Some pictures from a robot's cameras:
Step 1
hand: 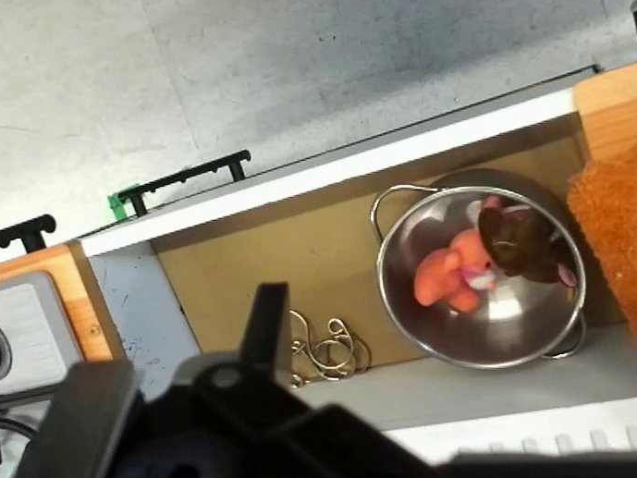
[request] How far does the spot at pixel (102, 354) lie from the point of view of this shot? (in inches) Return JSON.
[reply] {"answer_in": 18.4}
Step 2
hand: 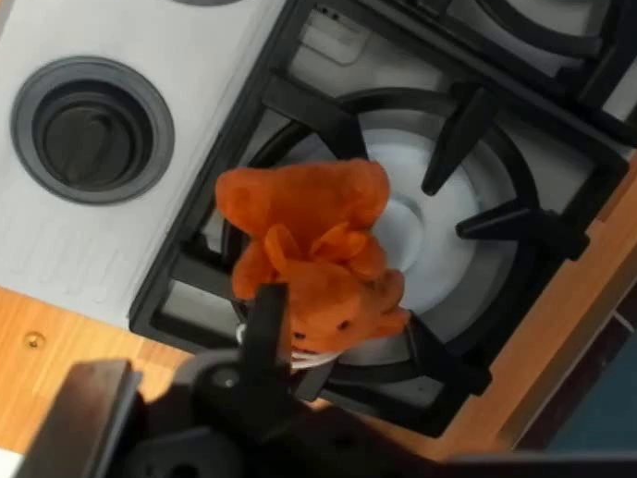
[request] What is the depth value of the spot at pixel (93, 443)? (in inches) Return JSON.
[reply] {"answer_in": 3.8}
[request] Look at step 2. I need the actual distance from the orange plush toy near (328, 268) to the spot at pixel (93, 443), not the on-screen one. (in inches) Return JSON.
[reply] {"answer_in": 4.1}
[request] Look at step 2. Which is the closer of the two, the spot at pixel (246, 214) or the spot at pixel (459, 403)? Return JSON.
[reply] {"answer": "spot at pixel (246, 214)"}
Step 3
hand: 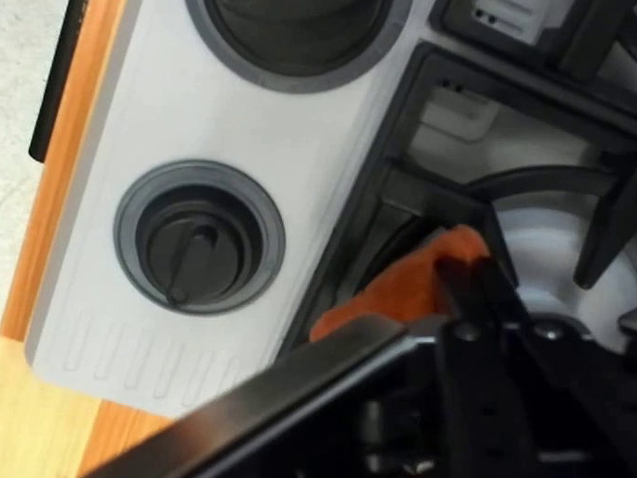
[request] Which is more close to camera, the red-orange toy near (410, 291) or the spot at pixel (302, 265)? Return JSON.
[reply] {"answer": "red-orange toy near (410, 291)"}
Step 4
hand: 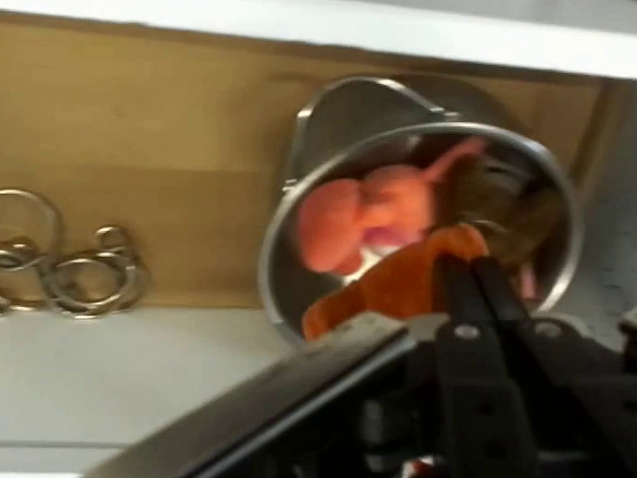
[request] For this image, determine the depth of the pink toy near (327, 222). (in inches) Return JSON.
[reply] {"answer_in": 10.2}
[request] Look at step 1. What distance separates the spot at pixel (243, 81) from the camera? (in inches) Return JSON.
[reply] {"answer_in": 39.5}
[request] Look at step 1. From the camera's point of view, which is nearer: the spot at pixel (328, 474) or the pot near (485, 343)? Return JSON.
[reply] {"answer": "spot at pixel (328, 474)"}
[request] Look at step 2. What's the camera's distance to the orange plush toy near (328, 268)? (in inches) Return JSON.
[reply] {"answer_in": 7.6}
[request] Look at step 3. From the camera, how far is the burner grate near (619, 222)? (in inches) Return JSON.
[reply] {"answer_in": 6.9}
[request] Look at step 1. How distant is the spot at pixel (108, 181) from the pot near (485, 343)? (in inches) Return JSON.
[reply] {"answer_in": 33.9}
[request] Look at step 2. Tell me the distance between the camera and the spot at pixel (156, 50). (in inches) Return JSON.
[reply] {"answer_in": 8.2}
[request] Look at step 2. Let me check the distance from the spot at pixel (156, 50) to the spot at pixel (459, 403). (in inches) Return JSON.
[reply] {"answer_in": 6.7}
